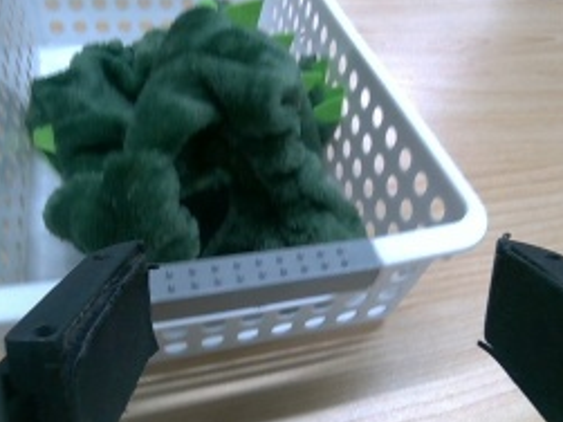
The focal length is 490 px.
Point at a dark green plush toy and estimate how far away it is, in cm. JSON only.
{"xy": [185, 120], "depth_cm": 15.9}
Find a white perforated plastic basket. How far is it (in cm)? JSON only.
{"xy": [243, 299], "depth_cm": 14.3}
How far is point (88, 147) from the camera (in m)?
0.224
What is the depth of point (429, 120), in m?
0.328
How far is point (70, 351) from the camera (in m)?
0.067
